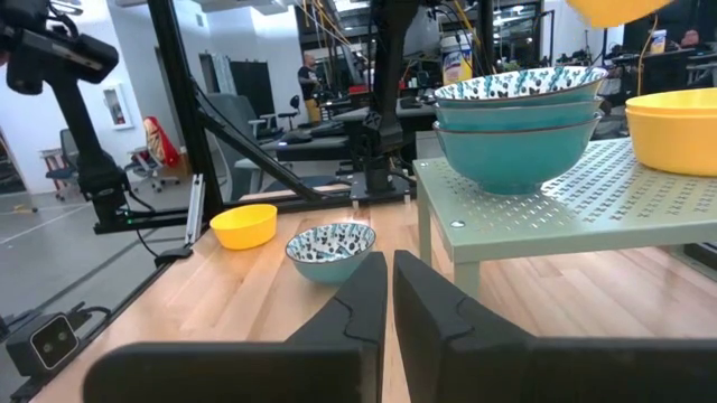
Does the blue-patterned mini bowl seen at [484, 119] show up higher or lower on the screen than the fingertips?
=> higher
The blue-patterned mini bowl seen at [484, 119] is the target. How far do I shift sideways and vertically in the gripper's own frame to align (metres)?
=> 0.073 m to the right / 0.024 m up
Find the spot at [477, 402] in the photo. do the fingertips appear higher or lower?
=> higher
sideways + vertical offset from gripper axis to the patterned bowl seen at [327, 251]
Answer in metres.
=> 0.052 m to the left / 0.192 m down
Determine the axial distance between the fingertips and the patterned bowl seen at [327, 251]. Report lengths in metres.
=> 0.368 m
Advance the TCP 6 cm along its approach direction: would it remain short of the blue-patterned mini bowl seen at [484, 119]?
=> yep
